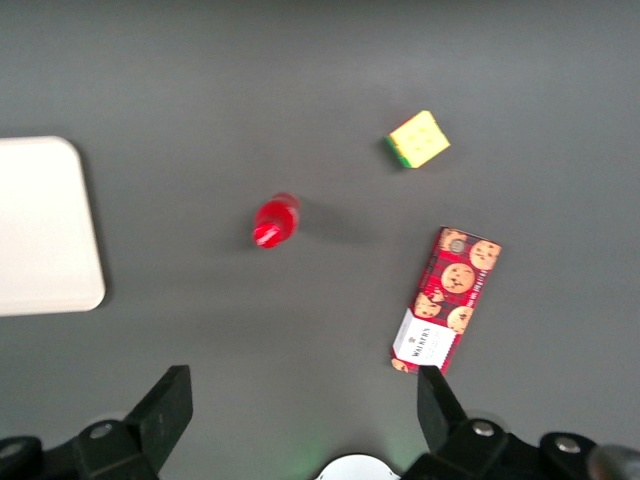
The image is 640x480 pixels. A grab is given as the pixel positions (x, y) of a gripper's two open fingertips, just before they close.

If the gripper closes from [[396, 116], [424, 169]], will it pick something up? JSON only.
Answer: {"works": true}

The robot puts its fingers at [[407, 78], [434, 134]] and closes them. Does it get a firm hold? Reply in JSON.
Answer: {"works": false, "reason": "finger_hits_object"}

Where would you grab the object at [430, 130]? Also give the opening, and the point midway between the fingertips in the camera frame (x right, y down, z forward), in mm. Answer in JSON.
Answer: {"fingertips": [[400, 114], [430, 163]], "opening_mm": 82, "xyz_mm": [130, -144, 547]}

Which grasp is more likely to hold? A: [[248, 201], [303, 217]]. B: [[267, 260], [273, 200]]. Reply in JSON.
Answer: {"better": "B", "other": "slips"}

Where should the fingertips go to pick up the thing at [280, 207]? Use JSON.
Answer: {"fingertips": [[248, 210], [298, 240]]}

